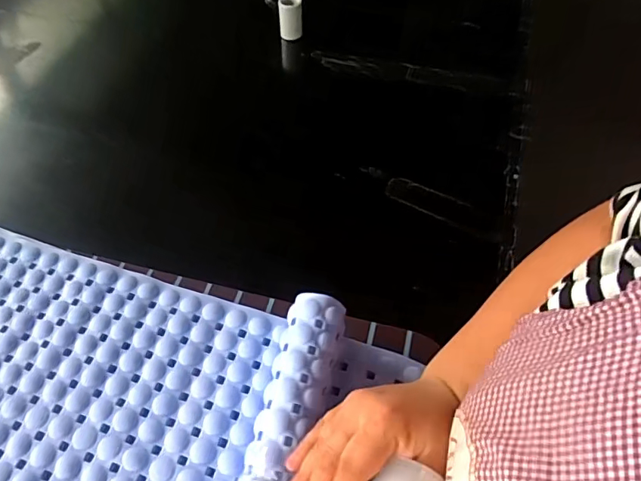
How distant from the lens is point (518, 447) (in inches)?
9.55

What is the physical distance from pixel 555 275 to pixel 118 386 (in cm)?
41.4

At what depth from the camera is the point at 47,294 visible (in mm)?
531

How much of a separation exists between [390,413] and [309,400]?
0.100 metres

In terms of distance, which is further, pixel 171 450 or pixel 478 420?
pixel 171 450

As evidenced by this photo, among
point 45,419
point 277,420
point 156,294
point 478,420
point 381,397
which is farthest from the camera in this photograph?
point 156,294

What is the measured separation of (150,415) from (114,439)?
0.127ft

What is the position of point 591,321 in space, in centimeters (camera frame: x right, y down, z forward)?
(14.2, 4.4, 26.3)

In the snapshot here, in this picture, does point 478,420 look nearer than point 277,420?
Yes

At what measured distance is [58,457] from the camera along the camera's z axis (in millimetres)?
416

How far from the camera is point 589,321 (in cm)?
26.4

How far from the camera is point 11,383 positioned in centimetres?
45.7

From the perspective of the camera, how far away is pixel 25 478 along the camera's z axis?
403 mm

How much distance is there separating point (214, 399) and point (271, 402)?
3.18 inches

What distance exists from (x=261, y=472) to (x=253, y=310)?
0.188 m

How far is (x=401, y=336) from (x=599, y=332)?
298 millimetres

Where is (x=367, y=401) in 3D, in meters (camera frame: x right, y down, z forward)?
(0.033, 0.117, 0.341)

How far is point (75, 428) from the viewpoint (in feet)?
1.425

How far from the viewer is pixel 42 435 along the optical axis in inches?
16.86

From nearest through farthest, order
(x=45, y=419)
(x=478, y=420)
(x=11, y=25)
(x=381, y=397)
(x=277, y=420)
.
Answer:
(x=478, y=420)
(x=381, y=397)
(x=277, y=420)
(x=45, y=419)
(x=11, y=25)

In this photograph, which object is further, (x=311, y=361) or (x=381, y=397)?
(x=311, y=361)

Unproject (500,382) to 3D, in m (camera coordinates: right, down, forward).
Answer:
(0.104, 0.084, 0.285)

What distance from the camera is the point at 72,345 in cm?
49.2
